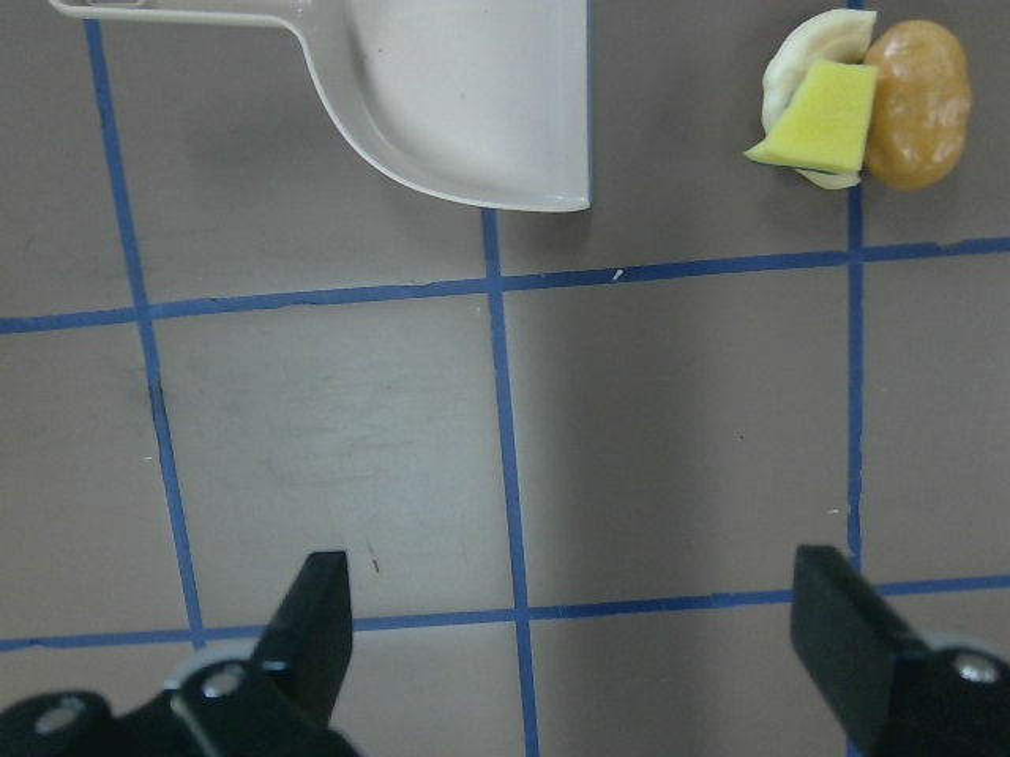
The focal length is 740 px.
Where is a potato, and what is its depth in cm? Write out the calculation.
Position in the image: (923, 90)
Edge pixels: (875, 104), (971, 104)
Apparent span = 971 − 875 = 96 px
True span ≈ 5.3 cm
Distance = focal length × true span ÷ apparent span = 740 × 5.3 ÷ 96 = 40.9 cm
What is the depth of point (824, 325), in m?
0.49
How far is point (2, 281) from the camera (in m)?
0.49
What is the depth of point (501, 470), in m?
0.51
